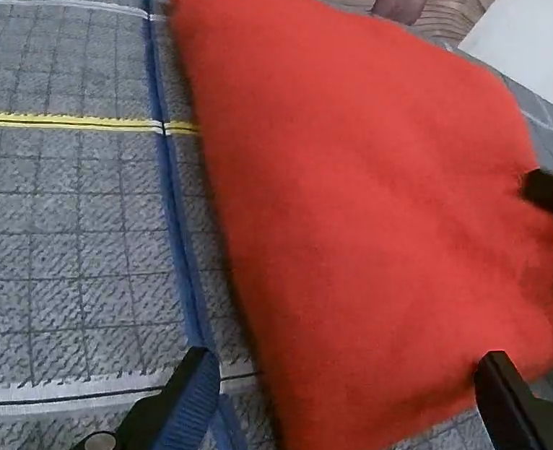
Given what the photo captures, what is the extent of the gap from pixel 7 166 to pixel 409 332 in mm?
148

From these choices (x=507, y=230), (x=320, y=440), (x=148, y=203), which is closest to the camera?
(x=320, y=440)

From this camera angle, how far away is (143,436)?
0.254 ft

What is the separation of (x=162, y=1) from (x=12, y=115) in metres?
0.152

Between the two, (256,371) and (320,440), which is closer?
(320,440)

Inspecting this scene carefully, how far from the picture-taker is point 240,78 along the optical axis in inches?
6.62

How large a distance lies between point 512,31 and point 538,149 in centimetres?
16.8

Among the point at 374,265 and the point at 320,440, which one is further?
the point at 374,265

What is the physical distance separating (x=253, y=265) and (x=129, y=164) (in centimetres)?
7.0

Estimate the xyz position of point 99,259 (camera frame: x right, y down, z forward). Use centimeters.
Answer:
(-5.7, 1.1, 13.5)

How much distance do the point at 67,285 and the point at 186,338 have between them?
0.040 metres

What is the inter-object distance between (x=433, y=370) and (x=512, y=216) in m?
0.108

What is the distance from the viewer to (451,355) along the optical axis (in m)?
0.119

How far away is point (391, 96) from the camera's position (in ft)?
0.655

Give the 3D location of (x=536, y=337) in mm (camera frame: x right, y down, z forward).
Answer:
(99, 44, 148)

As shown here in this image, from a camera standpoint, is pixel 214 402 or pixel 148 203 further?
pixel 148 203

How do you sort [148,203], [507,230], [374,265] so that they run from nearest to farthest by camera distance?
[374,265], [148,203], [507,230]

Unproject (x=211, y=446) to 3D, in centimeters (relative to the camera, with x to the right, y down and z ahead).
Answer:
(-1.9, 6.0, 11.1)

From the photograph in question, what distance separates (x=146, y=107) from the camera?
19.1cm

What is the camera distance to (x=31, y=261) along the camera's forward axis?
12.4 centimetres

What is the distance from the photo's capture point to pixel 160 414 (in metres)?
0.084

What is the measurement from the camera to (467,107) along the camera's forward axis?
0.226m

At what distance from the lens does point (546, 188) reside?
0.606ft
